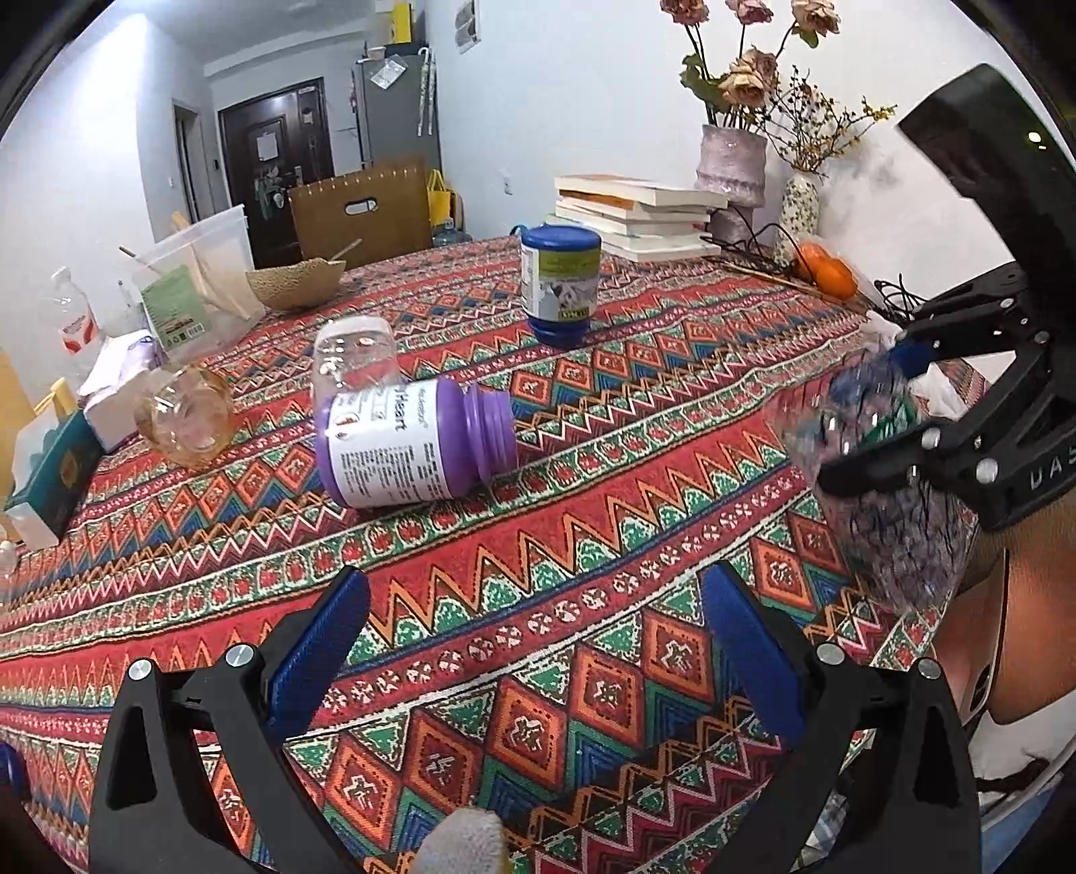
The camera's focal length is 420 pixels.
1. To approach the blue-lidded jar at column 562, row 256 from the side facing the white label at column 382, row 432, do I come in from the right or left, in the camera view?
left
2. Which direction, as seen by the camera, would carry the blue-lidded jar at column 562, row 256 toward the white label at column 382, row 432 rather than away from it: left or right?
left
